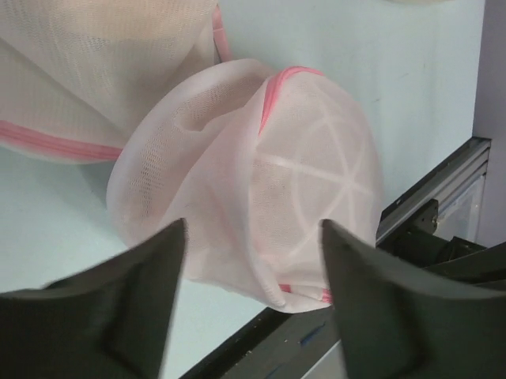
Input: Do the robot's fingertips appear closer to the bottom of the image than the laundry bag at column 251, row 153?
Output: Yes.
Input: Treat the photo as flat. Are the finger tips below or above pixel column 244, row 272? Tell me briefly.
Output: The finger tips appear above pixel column 244, row 272 in the photo.
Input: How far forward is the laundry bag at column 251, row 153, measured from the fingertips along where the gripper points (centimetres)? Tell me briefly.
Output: Roughly 3.4 centimetres.
